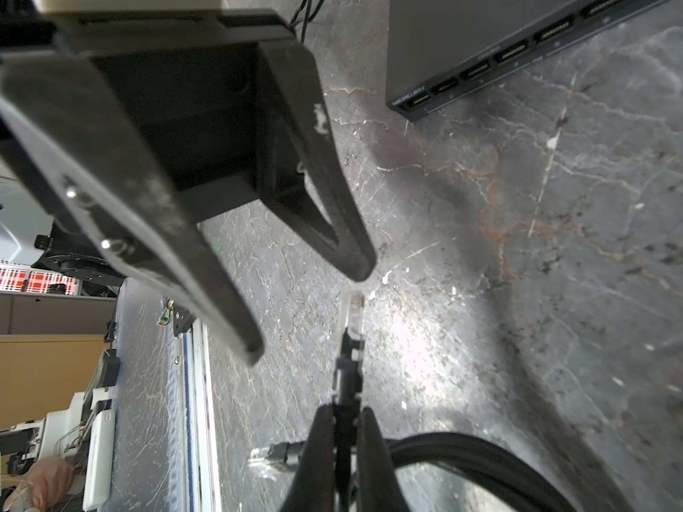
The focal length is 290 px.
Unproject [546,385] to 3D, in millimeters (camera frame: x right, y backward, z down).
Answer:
(74, -102, 44)

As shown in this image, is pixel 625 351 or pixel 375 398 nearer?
pixel 625 351

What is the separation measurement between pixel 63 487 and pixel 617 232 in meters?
1.006

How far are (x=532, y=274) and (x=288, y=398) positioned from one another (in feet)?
0.568

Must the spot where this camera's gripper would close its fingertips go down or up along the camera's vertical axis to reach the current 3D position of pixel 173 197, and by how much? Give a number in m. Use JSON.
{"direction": "up", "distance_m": 0.064}

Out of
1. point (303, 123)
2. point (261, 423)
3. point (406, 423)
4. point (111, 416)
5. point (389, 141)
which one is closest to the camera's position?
point (303, 123)

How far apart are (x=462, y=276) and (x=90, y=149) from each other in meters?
0.133

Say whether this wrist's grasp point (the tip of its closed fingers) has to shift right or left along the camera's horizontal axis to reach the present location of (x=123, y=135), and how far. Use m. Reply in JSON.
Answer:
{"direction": "left", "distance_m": 0.054}

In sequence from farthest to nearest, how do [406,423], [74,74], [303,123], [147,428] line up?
[147,428] → [406,423] → [303,123] → [74,74]

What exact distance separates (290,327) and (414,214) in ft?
0.406

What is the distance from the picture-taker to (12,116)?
6.5 centimetres

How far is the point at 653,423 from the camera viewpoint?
0.082 meters

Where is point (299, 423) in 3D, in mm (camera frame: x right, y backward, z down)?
(-28, -194, 106)

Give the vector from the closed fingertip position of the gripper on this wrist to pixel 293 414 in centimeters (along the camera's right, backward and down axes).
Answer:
(-3.4, -10.6, 5.3)

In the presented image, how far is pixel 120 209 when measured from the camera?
68 millimetres

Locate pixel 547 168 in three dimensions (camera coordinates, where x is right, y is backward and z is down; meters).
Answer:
(0.082, -0.112, -0.032)

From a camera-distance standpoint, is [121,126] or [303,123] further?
[303,123]

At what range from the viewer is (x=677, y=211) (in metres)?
0.085

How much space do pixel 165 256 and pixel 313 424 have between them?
5.9 cm

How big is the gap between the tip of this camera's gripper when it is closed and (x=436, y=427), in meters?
0.058

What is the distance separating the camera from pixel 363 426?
0.081 metres

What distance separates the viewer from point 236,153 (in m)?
0.126

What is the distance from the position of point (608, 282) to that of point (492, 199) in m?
0.050

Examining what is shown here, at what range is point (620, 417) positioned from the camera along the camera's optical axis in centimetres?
8.7

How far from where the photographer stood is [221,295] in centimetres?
7.2

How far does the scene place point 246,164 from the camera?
5.13 inches
